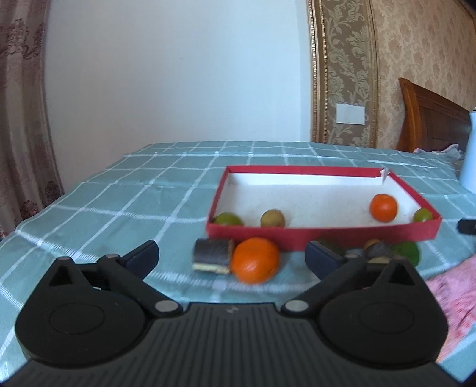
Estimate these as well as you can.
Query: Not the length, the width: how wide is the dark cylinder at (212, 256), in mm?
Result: 34 mm
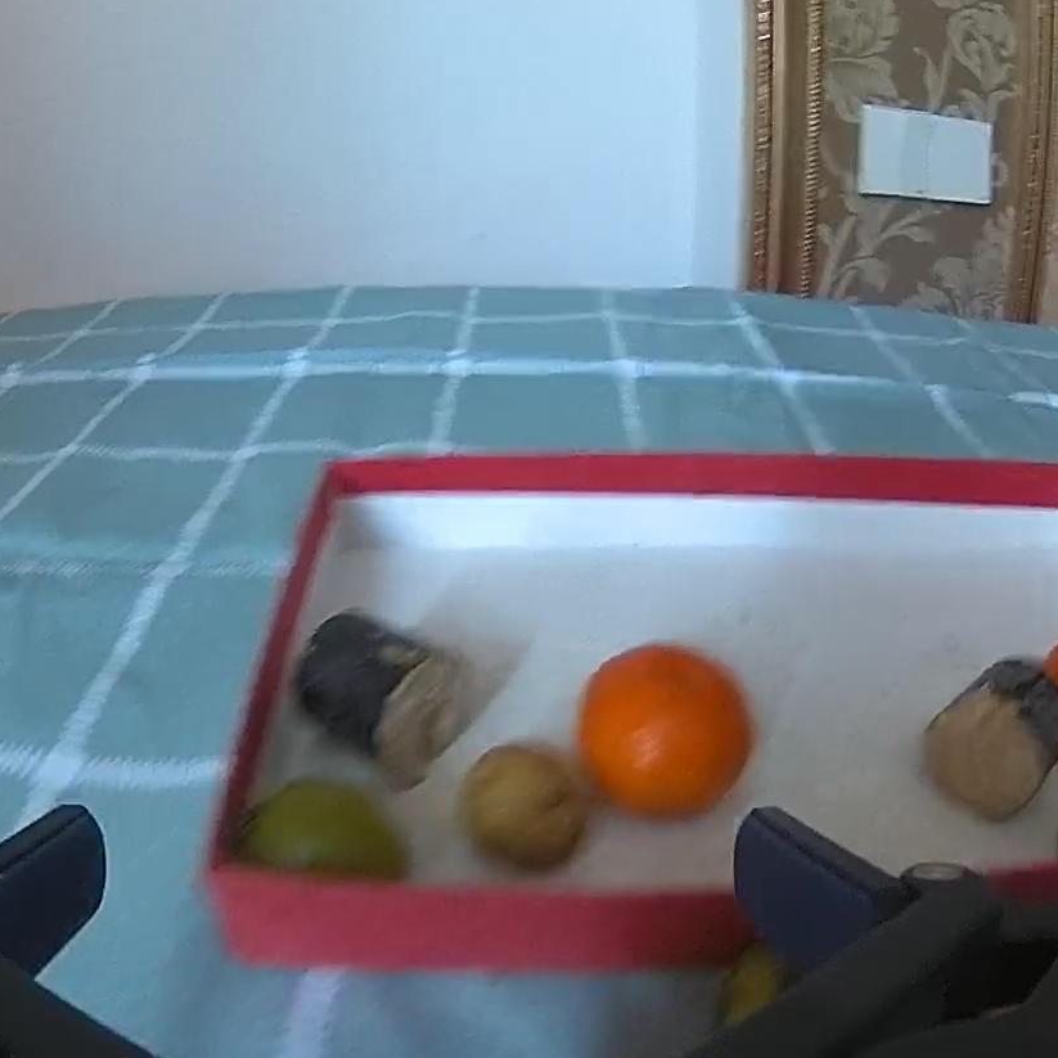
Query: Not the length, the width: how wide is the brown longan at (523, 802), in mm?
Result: 29 mm
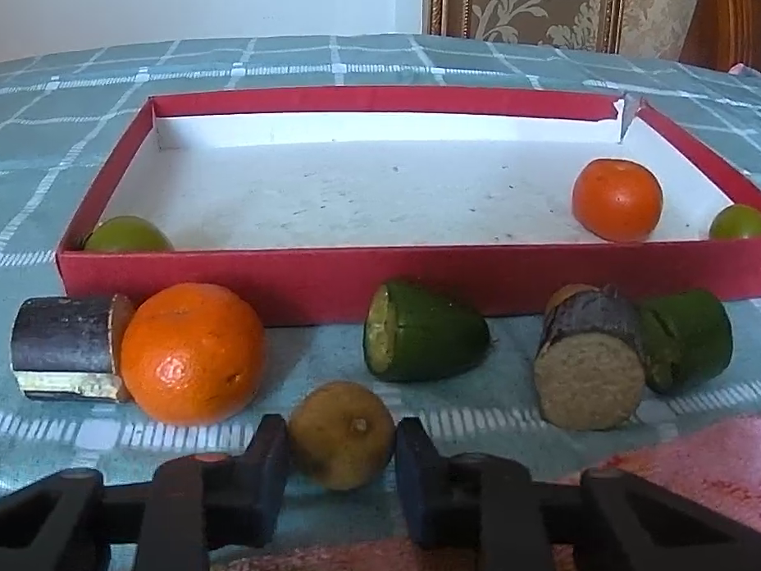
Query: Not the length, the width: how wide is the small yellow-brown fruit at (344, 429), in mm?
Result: 26 mm
